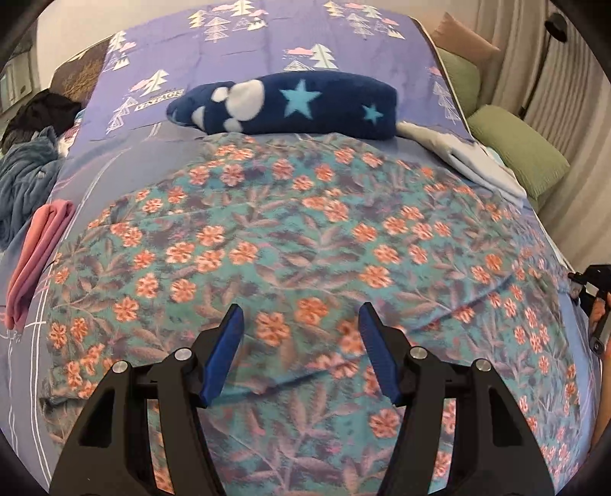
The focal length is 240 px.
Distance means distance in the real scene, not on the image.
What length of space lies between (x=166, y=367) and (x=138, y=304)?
0.078 meters

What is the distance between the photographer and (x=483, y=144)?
29.91 inches

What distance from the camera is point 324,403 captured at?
0.319 ft

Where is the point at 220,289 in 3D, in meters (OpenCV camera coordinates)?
(-0.049, 0.025, 0.134)

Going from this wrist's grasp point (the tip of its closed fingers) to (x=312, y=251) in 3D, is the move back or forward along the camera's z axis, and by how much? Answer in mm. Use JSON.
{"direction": "forward", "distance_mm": 26}

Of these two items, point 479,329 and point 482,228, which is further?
point 482,228

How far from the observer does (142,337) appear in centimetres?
10.7

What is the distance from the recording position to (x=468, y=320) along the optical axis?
0.126 meters

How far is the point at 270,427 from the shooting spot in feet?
0.287

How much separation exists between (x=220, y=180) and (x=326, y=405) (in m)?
0.186

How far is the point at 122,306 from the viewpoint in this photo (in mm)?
116

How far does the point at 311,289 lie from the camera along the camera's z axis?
0.455ft

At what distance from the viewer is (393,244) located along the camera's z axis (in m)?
0.165

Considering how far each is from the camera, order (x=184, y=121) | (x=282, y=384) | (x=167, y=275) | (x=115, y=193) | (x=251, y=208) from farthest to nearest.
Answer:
1. (x=184, y=121)
2. (x=115, y=193)
3. (x=251, y=208)
4. (x=167, y=275)
5. (x=282, y=384)

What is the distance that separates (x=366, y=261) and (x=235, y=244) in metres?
0.089

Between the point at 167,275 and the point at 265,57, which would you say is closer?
the point at 167,275

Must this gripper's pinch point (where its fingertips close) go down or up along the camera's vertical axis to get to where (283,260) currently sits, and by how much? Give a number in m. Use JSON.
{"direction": "up", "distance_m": 0.027}

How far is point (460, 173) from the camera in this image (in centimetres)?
26.2

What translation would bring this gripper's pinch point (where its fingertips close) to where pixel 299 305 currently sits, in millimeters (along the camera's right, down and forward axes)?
(-2, -2, 2)

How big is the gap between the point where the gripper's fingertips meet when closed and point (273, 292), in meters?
0.020

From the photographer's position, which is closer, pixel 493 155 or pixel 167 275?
pixel 167 275

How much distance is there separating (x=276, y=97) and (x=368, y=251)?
0.240 meters

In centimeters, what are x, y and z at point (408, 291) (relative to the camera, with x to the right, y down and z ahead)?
(6.9, 2.8, 14.0)

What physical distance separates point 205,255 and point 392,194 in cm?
16.5

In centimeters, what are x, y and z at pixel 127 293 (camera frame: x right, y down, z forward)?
(-11.7, 3.0, 12.3)

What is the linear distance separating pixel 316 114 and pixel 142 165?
0.240 metres

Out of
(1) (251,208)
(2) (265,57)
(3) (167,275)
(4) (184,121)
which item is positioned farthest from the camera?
(2) (265,57)
